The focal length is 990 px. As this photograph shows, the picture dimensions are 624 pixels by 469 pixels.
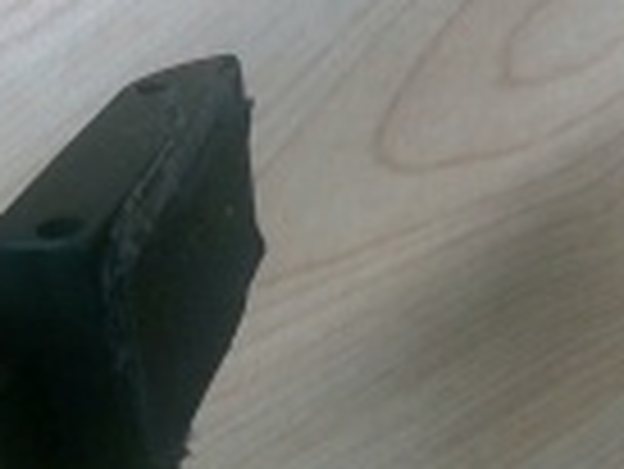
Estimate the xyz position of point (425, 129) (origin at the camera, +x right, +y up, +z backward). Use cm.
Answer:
(1.7, 1.5, -14.2)

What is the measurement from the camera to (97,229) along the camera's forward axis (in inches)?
3.02

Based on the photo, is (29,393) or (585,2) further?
(585,2)

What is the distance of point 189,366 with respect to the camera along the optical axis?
0.300 ft

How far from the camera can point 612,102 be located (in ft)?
0.448

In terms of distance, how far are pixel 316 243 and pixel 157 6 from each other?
0.043 metres

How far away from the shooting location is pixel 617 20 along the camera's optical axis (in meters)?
0.136

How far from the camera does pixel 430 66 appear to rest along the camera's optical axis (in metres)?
0.142

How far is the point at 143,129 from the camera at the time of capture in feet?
0.305

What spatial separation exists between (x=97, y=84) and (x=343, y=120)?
37 mm

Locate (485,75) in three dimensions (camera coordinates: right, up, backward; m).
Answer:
(0.025, 0.023, -0.140)

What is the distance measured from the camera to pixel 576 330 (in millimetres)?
138

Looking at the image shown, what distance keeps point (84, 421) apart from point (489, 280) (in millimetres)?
73

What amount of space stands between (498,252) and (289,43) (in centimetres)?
4.3

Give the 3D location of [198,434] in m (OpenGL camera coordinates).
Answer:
(-0.015, -0.028, -0.150)

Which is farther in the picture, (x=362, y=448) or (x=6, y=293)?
(x=362, y=448)

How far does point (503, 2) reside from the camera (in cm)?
14.0

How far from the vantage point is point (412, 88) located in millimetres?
143

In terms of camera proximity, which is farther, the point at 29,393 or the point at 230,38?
the point at 230,38

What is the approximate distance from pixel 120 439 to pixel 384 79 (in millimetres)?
77
